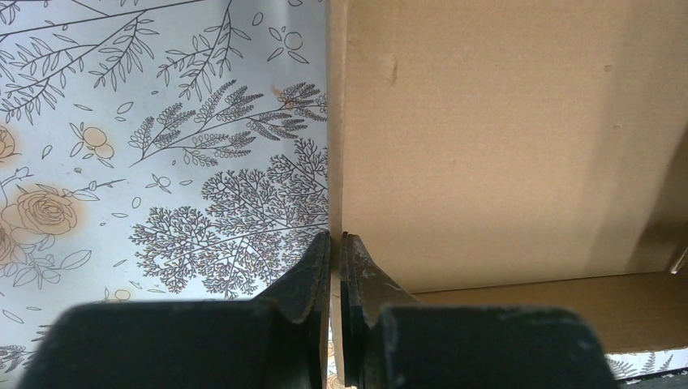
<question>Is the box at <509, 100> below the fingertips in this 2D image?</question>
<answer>No.</answer>
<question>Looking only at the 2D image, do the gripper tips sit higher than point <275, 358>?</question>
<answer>Yes.</answer>
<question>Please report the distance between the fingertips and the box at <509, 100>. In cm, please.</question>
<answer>I'd put it at 11.8 centimetres.</answer>
